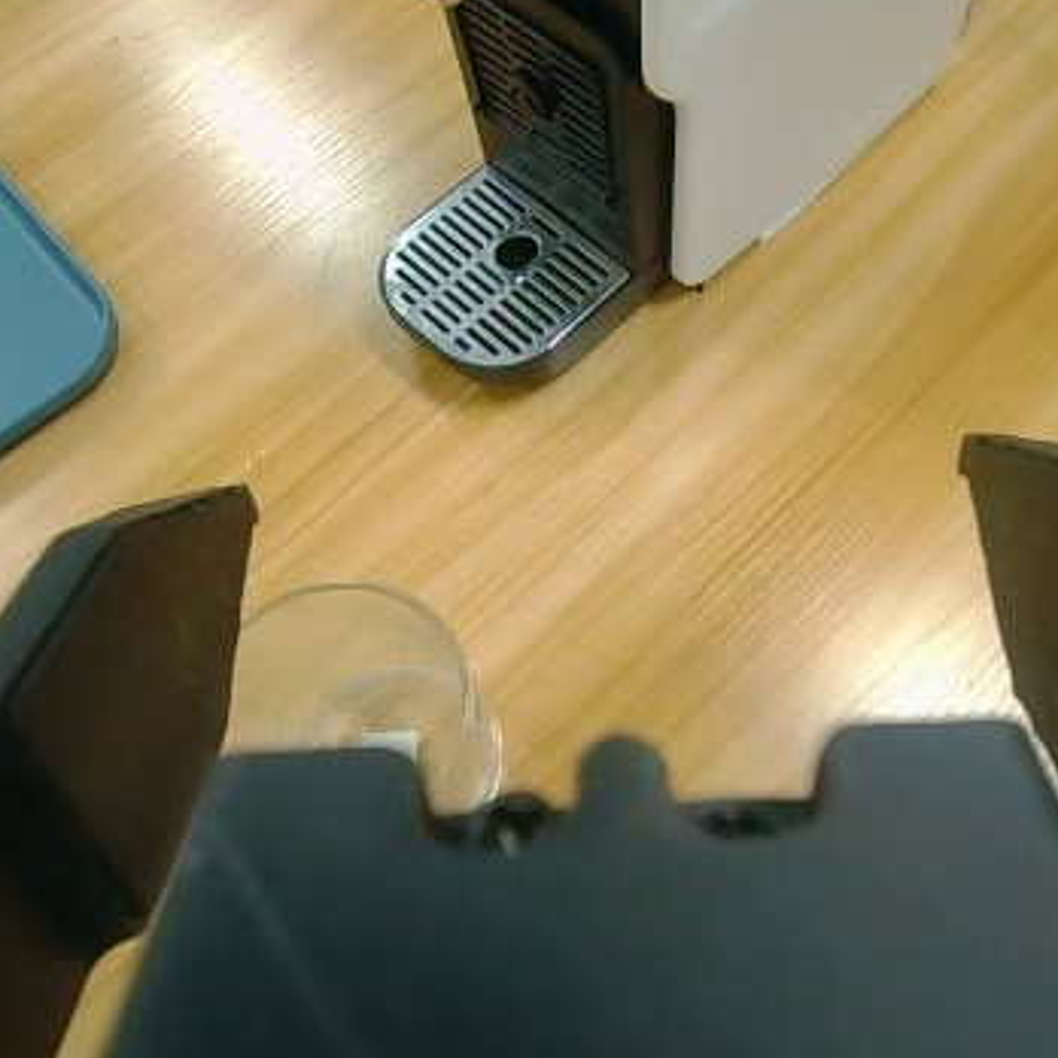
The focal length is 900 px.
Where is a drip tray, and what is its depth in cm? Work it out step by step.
Location: (490, 278)
Edges: (417, 221), (585, 347)
Size in the image = √((585 − 417)² + (347 − 221)²) = 210 px
Physical size ≈ 8.6 cm
Distance = focal length × physical size / size in the image = 900 × 8.6 / 210 = 36.9 cm
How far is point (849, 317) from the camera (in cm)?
36.9
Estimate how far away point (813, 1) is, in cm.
28.8
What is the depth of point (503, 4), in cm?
28.0
